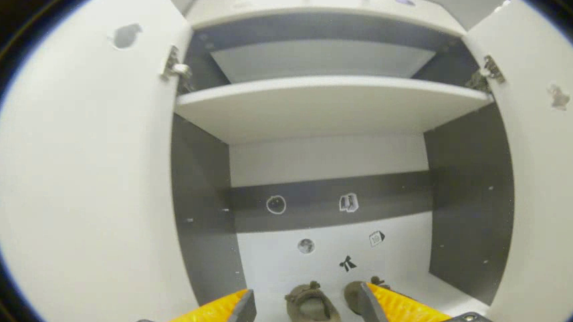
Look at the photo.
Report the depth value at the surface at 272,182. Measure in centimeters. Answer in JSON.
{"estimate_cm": 48.2}
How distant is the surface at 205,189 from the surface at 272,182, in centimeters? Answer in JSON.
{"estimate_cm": 17.3}
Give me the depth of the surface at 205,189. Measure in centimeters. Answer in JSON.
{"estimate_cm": 34.7}
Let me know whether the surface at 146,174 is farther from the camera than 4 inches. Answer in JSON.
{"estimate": true}
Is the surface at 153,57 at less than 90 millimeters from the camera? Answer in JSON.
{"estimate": false}
